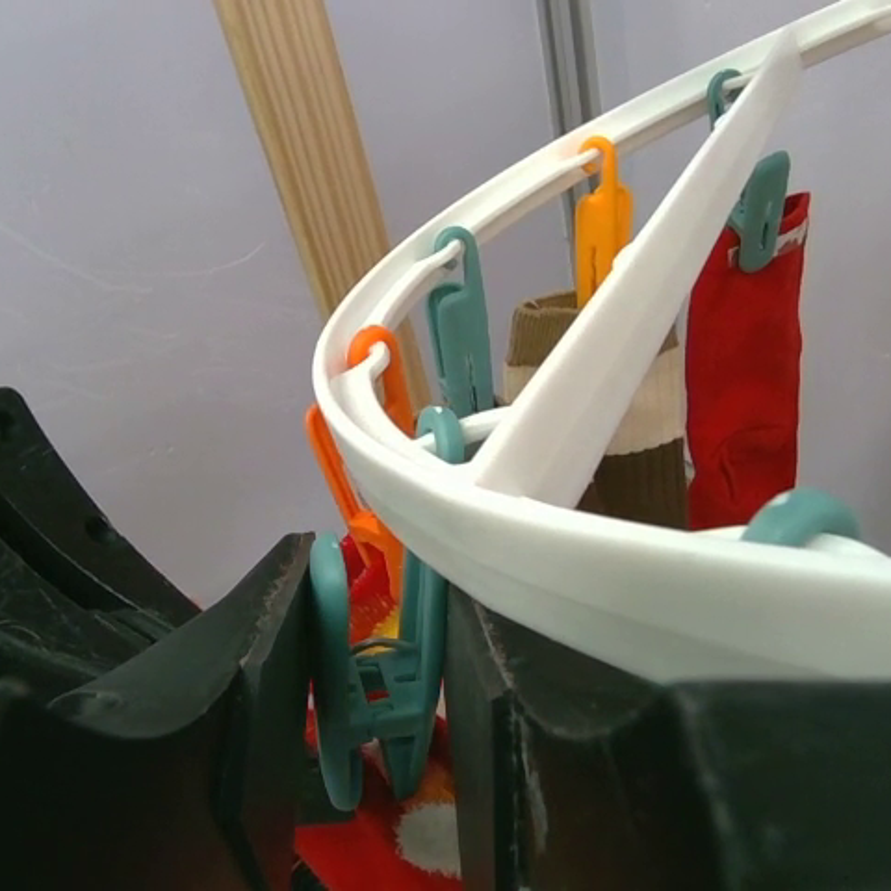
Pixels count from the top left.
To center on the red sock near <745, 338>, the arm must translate right.
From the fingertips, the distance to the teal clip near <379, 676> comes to 27 mm.
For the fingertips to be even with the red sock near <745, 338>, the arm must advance 82 mm.
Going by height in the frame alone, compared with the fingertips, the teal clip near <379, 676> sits lower.
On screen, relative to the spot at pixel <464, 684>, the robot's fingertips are higher.
